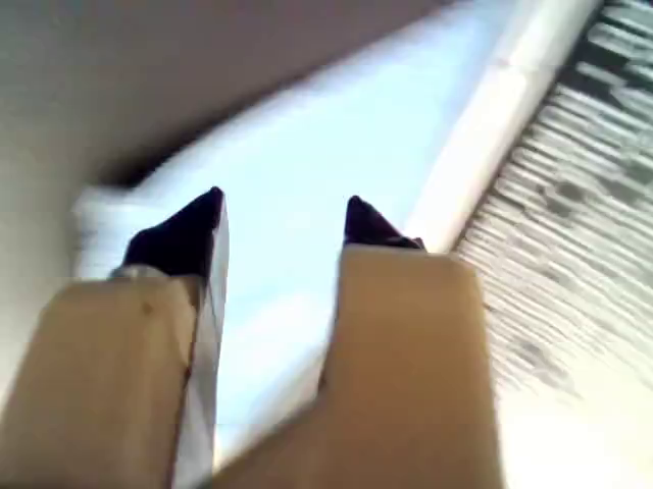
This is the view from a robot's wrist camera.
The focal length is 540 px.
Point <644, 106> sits 485 mm from the camera.
